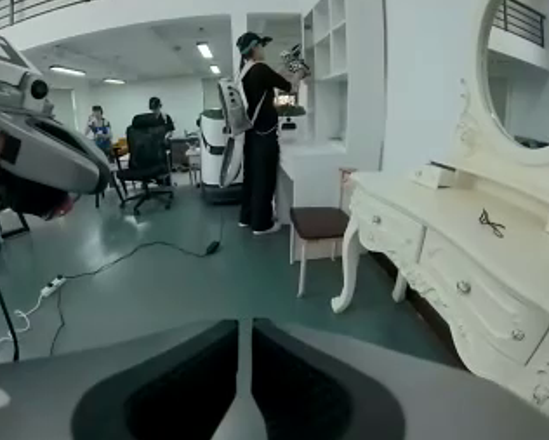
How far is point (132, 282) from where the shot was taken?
160.4 centimetres

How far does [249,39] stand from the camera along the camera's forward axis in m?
1.702

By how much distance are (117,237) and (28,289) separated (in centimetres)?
90.6

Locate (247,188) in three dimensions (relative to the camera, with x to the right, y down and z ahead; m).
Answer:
(-0.226, -0.264, 2.186)

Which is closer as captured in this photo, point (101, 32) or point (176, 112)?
point (101, 32)

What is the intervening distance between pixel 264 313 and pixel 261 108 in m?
1.458

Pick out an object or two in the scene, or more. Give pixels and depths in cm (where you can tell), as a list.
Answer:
- person (257, 134): 197.0 cm
- vanity (490, 272)

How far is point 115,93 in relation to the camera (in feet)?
13.505

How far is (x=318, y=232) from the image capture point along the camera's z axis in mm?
1400

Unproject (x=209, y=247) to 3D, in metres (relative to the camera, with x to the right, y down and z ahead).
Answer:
(-0.516, 0.226, 2.041)

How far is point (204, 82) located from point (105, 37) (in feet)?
6.104

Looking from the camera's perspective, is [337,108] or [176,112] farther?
[176,112]

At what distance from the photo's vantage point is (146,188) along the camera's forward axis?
112.84 inches

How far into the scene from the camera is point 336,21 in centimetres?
150.0

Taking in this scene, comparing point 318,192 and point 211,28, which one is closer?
point 318,192

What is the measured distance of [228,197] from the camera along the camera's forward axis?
289.7cm

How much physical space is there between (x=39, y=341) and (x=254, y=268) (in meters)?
1.389

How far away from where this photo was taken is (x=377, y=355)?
0.263 feet
